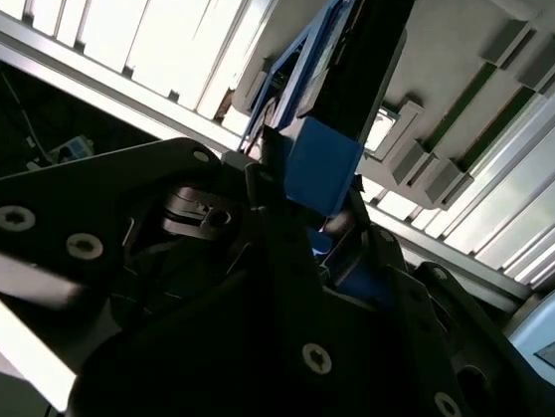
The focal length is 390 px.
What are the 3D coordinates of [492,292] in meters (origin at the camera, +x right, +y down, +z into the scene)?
(0.228, 0.089, 0.419)

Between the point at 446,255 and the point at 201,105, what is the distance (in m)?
0.276

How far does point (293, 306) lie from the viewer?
7.3cm

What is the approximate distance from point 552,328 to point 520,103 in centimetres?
23.8

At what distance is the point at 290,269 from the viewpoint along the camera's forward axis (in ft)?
0.267

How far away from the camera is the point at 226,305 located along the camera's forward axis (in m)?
0.077

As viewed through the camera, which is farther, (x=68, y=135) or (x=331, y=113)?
(x=68, y=135)

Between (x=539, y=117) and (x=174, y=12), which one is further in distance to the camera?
(x=539, y=117)

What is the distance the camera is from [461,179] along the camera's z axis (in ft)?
1.044

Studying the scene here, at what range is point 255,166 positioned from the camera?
0.117m

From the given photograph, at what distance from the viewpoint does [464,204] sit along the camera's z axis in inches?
14.31

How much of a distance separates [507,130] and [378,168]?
0.108 metres

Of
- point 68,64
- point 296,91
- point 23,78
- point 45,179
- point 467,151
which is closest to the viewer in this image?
point 45,179

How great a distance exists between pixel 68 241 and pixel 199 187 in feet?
0.142

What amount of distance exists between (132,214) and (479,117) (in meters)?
0.304

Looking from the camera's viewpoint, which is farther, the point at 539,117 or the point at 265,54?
the point at 539,117

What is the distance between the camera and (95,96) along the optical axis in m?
0.317

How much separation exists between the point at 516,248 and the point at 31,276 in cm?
42.7

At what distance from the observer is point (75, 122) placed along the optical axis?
118.1 cm

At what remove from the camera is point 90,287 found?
6.3 cm

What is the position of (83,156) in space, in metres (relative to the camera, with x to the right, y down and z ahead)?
(-0.610, -0.162, 1.218)

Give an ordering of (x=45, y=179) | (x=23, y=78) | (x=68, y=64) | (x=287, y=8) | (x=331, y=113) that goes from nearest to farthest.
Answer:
1. (x=45, y=179)
2. (x=331, y=113)
3. (x=287, y=8)
4. (x=68, y=64)
5. (x=23, y=78)

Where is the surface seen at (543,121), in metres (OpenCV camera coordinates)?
(0.219, -0.071, 0.321)
